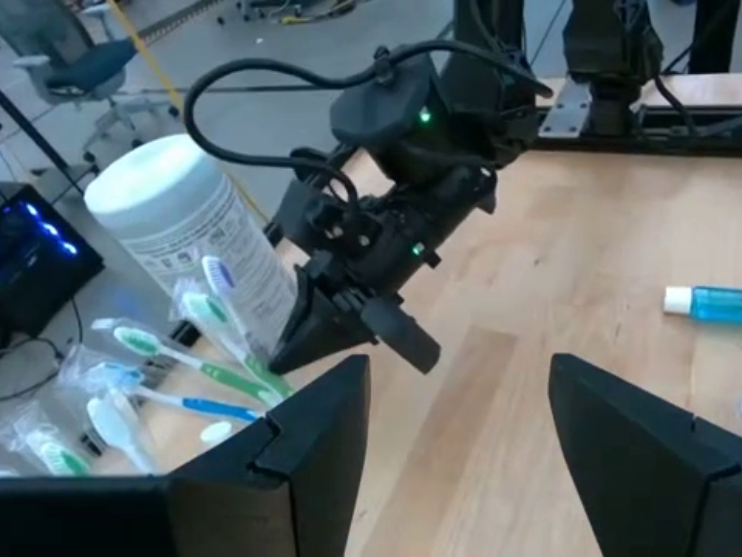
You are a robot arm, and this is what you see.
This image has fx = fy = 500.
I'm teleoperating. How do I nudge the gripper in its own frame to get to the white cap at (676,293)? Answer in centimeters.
right 21.5 cm, down 9.7 cm, forward 30.1 cm

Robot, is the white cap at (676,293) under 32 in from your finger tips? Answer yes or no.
yes

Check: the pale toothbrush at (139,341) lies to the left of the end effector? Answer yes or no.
yes

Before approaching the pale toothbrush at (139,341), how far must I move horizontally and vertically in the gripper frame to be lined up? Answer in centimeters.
left 19.8 cm, down 9.9 cm

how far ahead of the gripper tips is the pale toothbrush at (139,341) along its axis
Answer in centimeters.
21.3 cm

